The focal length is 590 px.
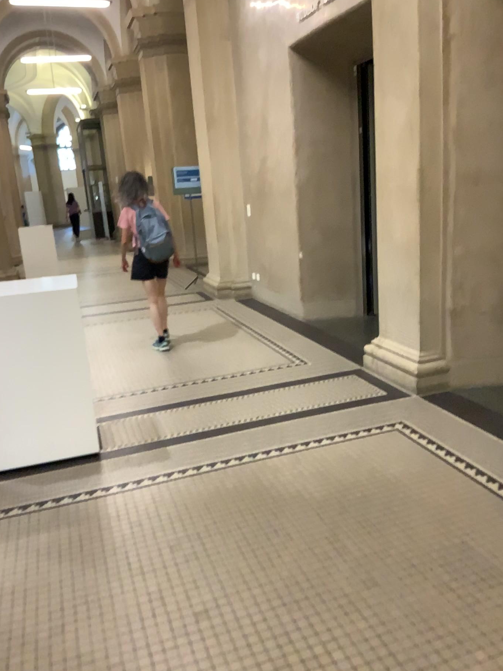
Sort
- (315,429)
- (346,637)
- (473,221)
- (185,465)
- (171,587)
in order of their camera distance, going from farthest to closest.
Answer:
1. (473,221)
2. (315,429)
3. (185,465)
4. (171,587)
5. (346,637)

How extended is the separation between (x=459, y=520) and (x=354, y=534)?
46 centimetres

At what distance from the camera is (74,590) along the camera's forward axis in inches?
89.3

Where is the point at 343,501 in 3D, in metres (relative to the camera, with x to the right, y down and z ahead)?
(0.43, 0.77, 2.74)

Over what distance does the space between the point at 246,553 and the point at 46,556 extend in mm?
839

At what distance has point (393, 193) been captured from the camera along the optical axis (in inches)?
161

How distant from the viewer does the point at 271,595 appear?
216 cm

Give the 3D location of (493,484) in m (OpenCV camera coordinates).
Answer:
(1.14, 0.70, 2.79)

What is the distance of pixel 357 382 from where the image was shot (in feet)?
14.1

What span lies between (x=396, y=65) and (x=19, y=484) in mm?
3385

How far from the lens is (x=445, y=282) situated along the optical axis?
13.1 feet

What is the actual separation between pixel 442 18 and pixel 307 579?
3.27 metres

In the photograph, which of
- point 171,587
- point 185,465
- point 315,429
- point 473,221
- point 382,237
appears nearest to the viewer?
point 171,587

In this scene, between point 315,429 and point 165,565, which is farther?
point 315,429

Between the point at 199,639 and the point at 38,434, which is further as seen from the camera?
the point at 38,434

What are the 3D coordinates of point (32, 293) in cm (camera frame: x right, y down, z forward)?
(-118, -23, 319)

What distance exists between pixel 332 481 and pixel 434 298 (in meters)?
1.69

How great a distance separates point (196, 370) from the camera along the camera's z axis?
4.82 meters

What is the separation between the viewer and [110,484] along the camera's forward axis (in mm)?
3058

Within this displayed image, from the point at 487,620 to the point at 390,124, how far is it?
310 cm

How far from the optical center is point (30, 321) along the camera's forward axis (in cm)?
319

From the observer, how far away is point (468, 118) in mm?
3687

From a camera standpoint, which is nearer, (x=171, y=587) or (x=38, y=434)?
(x=171, y=587)
